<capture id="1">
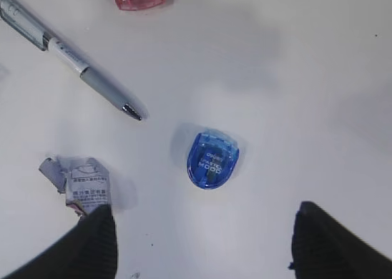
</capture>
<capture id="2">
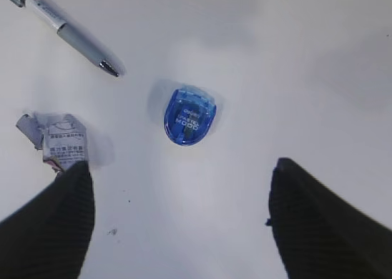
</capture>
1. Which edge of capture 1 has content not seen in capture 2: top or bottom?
top
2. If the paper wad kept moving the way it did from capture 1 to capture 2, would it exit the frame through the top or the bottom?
the top
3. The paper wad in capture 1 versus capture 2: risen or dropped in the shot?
dropped
